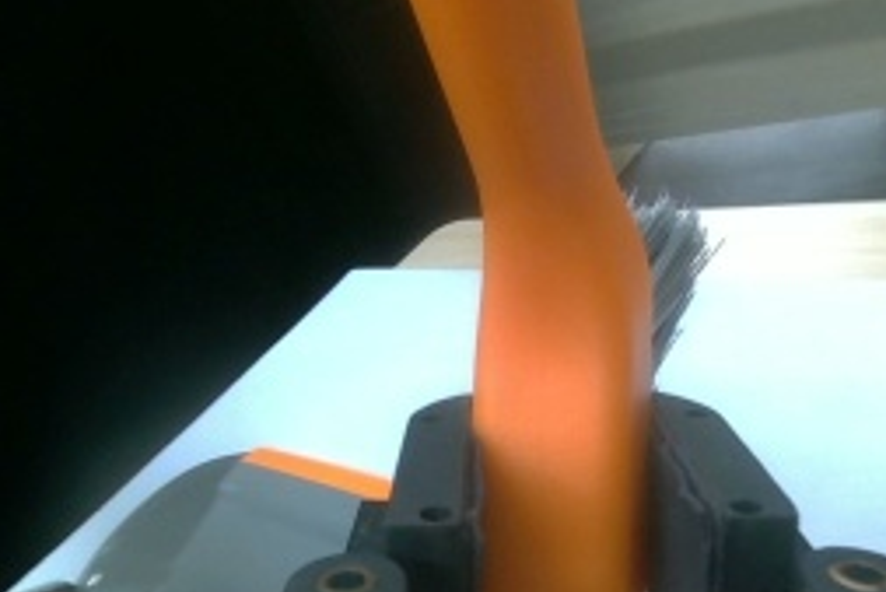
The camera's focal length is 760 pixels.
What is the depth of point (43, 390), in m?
0.816
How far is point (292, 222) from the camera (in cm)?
99.4
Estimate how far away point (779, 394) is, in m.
0.310
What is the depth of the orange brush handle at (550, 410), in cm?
8.8
